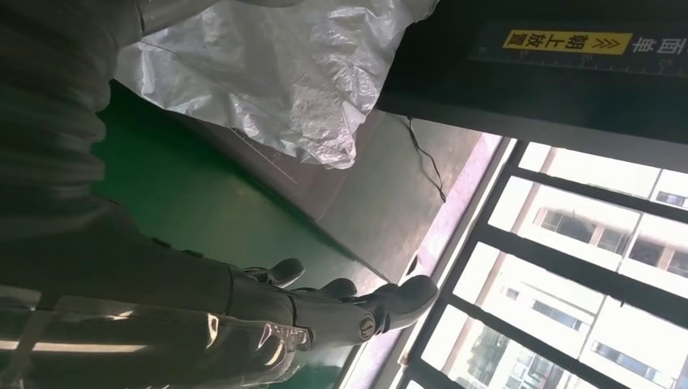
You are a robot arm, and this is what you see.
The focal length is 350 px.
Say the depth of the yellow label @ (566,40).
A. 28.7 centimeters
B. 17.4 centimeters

A. 28.7 centimeters

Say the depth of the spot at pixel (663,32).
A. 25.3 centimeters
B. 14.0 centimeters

A. 25.3 centimeters

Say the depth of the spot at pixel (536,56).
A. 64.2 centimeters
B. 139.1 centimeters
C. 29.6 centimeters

C. 29.6 centimeters

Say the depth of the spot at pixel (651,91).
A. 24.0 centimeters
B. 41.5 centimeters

A. 24.0 centimeters

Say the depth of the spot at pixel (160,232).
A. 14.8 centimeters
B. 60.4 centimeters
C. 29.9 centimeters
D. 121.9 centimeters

C. 29.9 centimeters

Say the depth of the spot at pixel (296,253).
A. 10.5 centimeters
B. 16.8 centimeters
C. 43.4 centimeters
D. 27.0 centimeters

C. 43.4 centimeters

